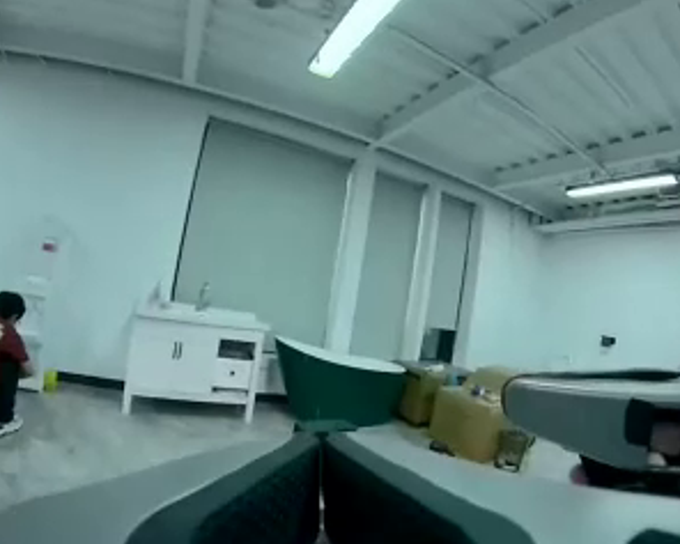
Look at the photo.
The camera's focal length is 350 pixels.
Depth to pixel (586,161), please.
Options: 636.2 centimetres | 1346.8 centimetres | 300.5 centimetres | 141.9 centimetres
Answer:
300.5 centimetres
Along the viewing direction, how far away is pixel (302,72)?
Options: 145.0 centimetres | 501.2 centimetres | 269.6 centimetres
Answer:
269.6 centimetres
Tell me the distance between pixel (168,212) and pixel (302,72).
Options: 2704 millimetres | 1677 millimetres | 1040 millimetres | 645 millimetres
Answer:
1677 millimetres
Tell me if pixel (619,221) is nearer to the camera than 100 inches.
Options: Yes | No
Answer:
No
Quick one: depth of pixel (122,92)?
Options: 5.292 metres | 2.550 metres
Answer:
2.550 metres
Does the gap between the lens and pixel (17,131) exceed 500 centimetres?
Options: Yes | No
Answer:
No
